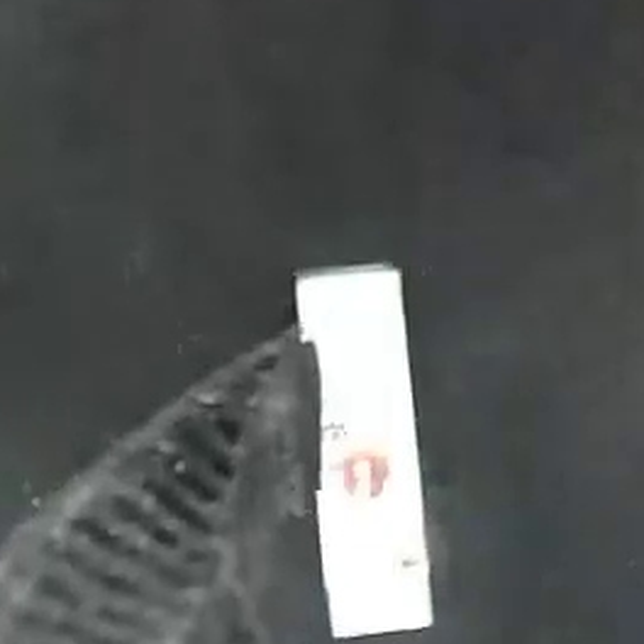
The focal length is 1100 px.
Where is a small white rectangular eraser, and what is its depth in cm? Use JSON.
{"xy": [367, 452], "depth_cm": 18.9}
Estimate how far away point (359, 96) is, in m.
0.194
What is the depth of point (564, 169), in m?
0.200
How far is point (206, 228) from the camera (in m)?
0.192
